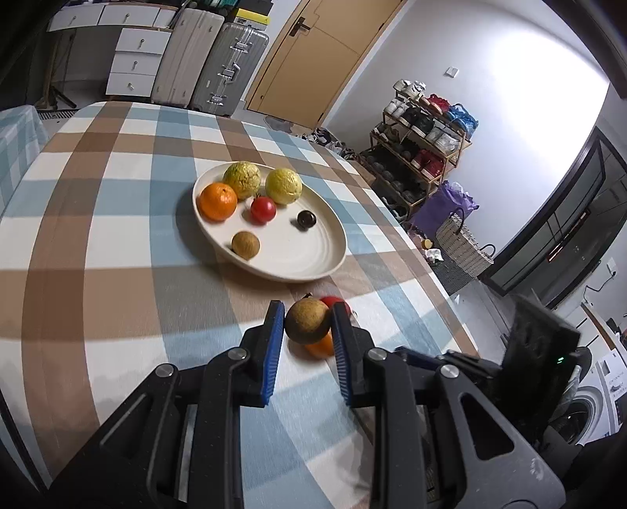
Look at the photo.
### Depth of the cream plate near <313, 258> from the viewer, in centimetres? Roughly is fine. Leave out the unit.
30

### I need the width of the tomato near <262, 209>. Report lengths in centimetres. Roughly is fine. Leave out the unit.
3

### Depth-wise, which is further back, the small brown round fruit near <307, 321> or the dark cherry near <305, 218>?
dark cherry

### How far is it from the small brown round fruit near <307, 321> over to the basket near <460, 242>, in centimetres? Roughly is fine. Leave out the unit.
125

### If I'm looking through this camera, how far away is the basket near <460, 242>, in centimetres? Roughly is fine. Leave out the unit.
108

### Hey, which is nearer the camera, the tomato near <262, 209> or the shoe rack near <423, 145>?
tomato

